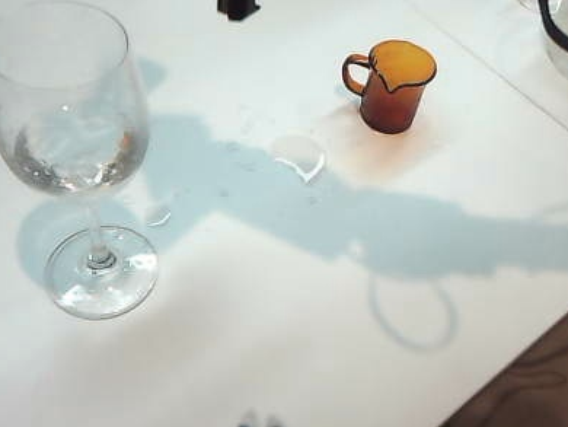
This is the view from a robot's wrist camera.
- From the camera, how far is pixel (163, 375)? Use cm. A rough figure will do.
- 43 centimeters
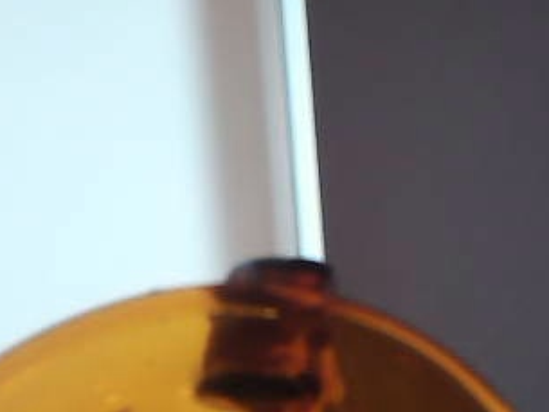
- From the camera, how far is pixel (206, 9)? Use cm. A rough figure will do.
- 47 centimeters
